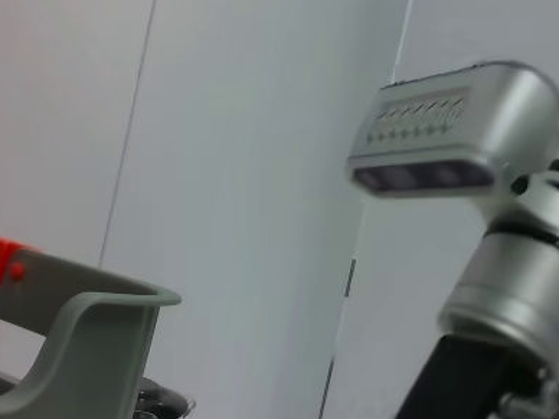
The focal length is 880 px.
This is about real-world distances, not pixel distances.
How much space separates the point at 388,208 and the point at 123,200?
1.335 ft

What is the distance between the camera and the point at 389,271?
99.4 cm

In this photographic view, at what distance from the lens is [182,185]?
29.17 inches

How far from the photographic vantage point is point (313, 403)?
0.986m

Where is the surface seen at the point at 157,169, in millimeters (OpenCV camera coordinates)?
(-98, -33, 711)

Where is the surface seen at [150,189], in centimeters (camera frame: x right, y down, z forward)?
(-10.4, -1.6, 70.8)

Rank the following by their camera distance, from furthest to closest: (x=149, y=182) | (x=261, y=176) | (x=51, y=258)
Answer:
(x=261, y=176)
(x=149, y=182)
(x=51, y=258)

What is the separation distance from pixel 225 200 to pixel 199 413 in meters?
0.200

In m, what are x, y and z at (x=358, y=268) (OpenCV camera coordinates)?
(0.091, 0.069, 1.012)

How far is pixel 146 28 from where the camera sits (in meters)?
0.678

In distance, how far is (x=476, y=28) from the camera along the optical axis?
0.996m

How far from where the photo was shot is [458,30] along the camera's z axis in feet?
3.300

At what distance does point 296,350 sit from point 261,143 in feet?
0.798

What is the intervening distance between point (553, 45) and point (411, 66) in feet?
0.528

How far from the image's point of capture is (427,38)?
3.353 ft

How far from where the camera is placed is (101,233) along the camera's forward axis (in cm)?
67.0

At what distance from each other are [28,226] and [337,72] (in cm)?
42.7

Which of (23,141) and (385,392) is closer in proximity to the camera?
(23,141)

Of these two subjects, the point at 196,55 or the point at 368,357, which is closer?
the point at 196,55

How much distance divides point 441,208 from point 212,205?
31.2 cm

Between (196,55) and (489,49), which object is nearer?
(196,55)

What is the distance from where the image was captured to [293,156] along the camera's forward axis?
88.0 centimetres

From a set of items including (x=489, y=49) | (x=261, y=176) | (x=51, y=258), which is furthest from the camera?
(x=489, y=49)
